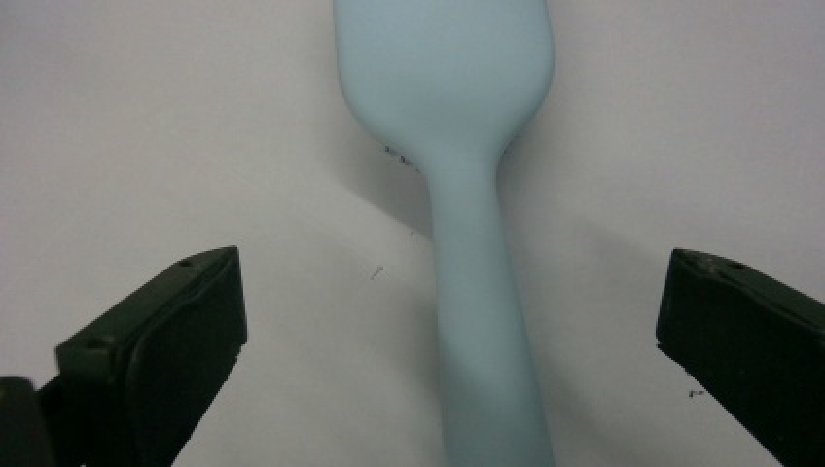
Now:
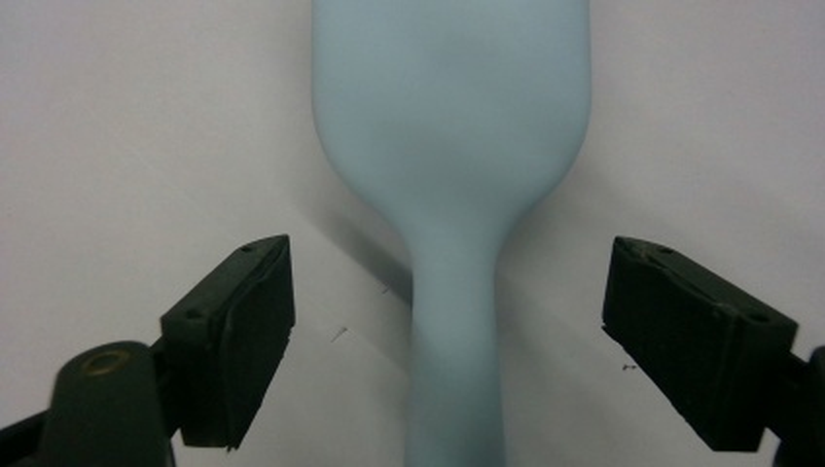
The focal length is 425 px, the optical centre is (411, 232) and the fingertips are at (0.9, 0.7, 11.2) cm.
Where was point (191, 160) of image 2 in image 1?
[248, 153]
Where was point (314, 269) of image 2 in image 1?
[350, 223]
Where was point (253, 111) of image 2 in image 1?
[295, 110]
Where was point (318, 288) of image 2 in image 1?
[355, 238]
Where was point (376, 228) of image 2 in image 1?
[400, 182]
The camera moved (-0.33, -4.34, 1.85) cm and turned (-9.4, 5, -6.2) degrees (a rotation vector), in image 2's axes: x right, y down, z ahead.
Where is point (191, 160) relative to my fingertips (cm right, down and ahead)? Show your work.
Match in image 1: (248, 153)
Lens distortion: small
Without the rotation = (248, 153) rotated by (9.4, -5, 6.2) degrees = (209, 52)
Shift in y = 52 - 160 = -108 px
Pixels from centre = 52 - 232 = -180 px
Depth = (focal length × move down - pixels from centre × move ahead) / shift = (425 × (-4.34) - (-180) × 1.85) / (-108) = (-1844.5 - (-333)) / (-108) = -1511.5 / (-108) = 14.0 cm
Right of the camera = (x - centre x) × depth / focal length = (191 - 411) × 14.0 / 425 = -7.2 cm
Down from the camera = (y - centre y) × depth / focal length = (160 - 232) × 14.0 / 425 = -2.4 cm
Offset = (right, down, depth) - fingertips = (-7.2, -2.4, 14.0) - (0.9, 0.7, 11.2) = (-8.1, -3.1, 2.8) cm
If I closed now, would that point be between the fingertips? no
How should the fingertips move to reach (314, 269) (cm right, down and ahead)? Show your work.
Match in image 1: (350, 223)
Lens distortion: small
Without the rotation = (350, 223) rotated by (9.4, -5, 6.2) degrees = (315, 143)
Shift in y = 143 - 269 = -126 px
Pixels from centre = 143 - 232 = -89 px
Depth = (focal length × move down - pixels from centre × move ahead) / shift = (425 × (-4.34) - (-89) × 1.85) / (-126) = (-1844.5 - (-164.65)) / (-126) = -1679.85 / (-126) = 13.3 cm
Right of the camera = (x - centre x) × depth / focal length = (314 - 411) × 13.3 / 425 = -3.0 cm
Down from the camera = (y - centre y) × depth / focal length = (269 - 232) × 13.3 / 425 = 1.2 cm
Offset = (right, down, depth) - fingertips = (-3.0, 1.2, 13.3) - (0.9, 0.7, 11.2) = (-3.9, 0.5, 2.1) cm
If I closed now, would that point be between the fingertips? no
